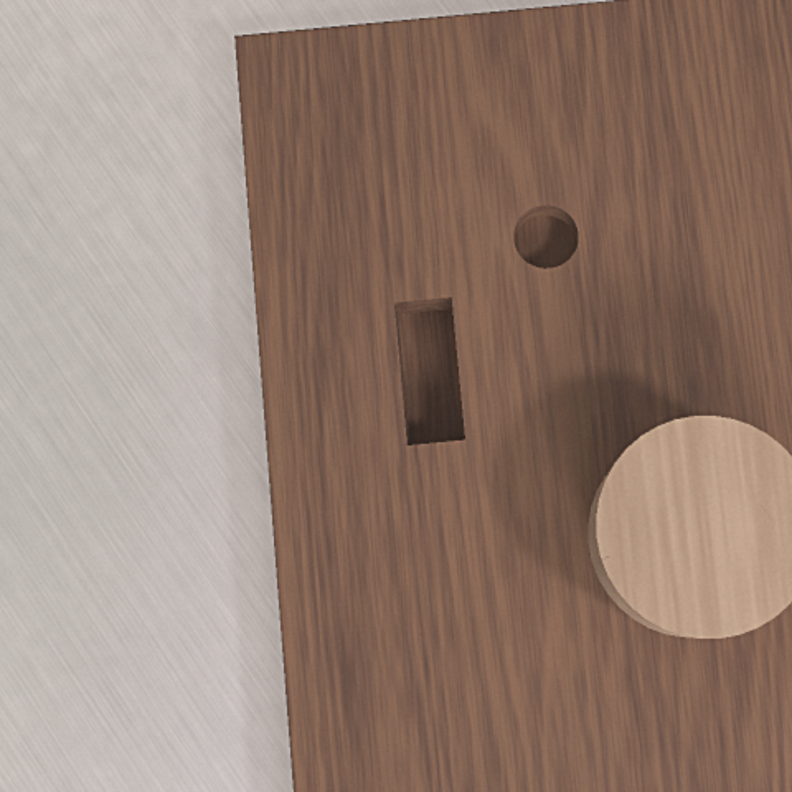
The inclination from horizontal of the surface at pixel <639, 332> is 0 degrees.
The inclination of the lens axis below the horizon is 81 degrees.
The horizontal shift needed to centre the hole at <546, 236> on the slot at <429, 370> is 0.04 m.
